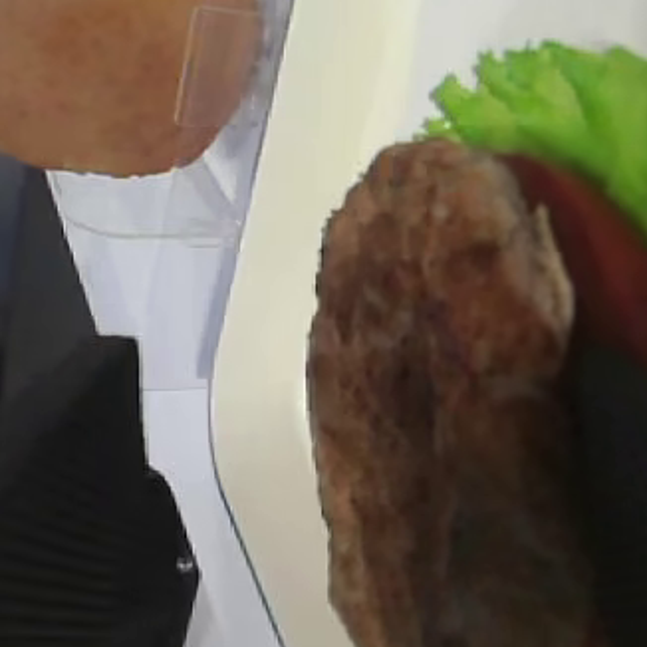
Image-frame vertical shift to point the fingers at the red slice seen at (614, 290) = up
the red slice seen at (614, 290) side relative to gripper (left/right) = right
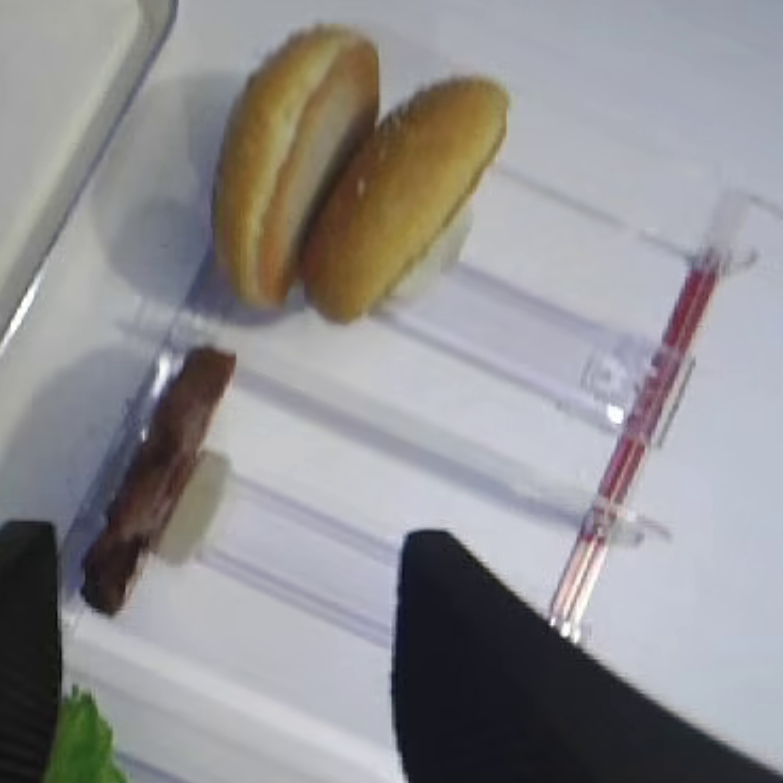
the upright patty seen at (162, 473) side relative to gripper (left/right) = left
